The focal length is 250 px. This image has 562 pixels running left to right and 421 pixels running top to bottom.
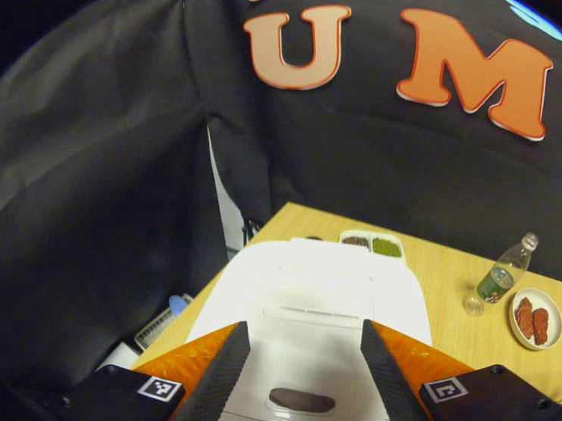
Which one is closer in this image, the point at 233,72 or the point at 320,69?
the point at 320,69

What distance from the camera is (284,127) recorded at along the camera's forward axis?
0.704 metres

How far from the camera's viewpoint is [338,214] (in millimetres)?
758

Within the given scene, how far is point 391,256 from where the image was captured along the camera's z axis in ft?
1.667

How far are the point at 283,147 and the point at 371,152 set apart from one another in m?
0.293

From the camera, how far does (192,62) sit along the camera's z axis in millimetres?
682

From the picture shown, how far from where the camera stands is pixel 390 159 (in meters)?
0.547

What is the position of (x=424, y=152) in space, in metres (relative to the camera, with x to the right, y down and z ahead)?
(0.329, -0.164, 0.477)

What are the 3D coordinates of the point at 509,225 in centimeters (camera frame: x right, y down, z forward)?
(57.9, 2.3, 40.9)

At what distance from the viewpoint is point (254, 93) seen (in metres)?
0.718

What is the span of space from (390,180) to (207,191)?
749mm

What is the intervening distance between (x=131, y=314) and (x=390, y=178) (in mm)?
1091

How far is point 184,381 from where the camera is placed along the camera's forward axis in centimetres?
7.1

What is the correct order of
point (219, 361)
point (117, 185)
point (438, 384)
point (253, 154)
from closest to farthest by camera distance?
point (438, 384), point (219, 361), point (117, 185), point (253, 154)

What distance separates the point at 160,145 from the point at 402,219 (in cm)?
79.6

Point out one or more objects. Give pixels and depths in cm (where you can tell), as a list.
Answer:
- loose bottle cap (470, 305): 33.7 cm
- white rice cooker (311, 312)

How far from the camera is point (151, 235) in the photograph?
2.631ft

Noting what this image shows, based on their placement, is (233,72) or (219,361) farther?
(233,72)
